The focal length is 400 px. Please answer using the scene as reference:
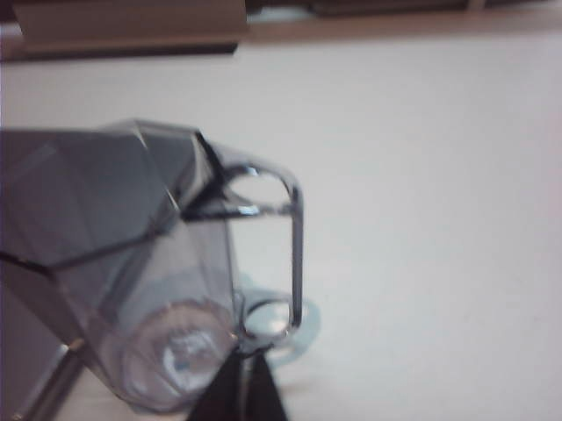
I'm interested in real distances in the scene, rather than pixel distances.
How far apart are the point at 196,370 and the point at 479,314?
0.140 meters

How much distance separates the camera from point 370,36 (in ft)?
1.750

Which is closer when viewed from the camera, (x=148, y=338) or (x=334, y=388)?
(x=148, y=338)

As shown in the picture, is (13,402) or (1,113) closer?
(13,402)

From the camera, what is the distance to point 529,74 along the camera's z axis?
1.322 ft

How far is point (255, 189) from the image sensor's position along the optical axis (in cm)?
29.7

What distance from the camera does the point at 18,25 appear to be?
26.67 inches

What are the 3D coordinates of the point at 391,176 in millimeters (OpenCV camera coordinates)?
(77, -24, 294)

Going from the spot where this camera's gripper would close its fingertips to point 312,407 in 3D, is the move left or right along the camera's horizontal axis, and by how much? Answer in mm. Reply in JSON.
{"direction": "right", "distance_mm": 20}

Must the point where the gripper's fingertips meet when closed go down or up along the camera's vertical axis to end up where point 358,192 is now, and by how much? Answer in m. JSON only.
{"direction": "up", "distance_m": 0.049}

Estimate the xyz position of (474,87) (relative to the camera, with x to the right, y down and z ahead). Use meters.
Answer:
(0.184, -0.119, 0.393)

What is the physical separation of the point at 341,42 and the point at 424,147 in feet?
0.882

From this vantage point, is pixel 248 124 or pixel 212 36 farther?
pixel 212 36

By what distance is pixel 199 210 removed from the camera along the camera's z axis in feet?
0.395

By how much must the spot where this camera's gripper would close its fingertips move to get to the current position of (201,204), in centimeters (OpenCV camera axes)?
(-1.7, -3.9, 2.6)

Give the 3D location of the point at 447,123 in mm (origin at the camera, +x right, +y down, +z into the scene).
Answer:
(139, -74, 346)

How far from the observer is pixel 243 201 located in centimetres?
27.8

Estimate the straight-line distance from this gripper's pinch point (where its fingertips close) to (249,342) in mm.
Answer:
92

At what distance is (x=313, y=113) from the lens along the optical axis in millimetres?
381

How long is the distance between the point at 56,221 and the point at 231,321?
15.7 centimetres

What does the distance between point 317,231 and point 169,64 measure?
37.1 centimetres

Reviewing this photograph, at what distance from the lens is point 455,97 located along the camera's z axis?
0.380 m

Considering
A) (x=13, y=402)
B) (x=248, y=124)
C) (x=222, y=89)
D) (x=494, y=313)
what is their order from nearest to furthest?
(x=13, y=402)
(x=494, y=313)
(x=248, y=124)
(x=222, y=89)

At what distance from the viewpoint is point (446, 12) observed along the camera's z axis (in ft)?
1.911

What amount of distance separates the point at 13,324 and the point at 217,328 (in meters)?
0.119

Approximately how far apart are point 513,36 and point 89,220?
1.685 feet

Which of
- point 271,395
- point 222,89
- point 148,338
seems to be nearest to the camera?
point 271,395
